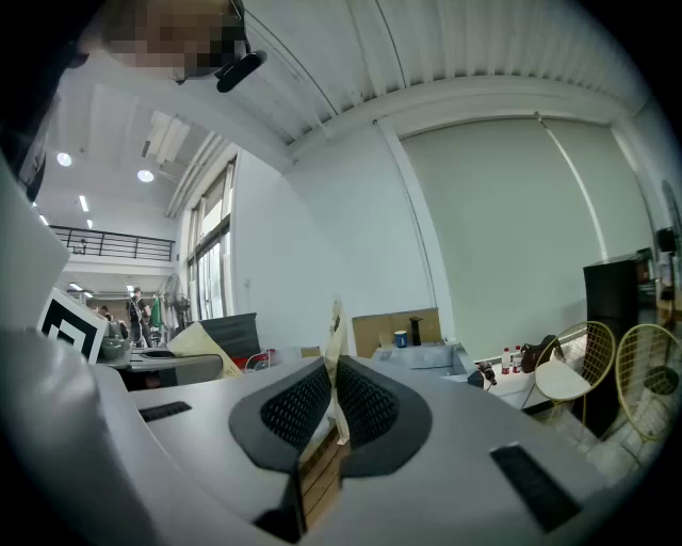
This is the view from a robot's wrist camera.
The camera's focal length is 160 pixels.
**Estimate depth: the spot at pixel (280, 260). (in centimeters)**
159.9 cm

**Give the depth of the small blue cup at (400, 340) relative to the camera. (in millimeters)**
857 mm

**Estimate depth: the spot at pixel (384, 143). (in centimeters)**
118.4 cm

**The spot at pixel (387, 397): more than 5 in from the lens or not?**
No

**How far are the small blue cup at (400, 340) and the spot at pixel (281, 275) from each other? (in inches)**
48.7 in

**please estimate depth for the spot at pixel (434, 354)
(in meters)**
0.749 m

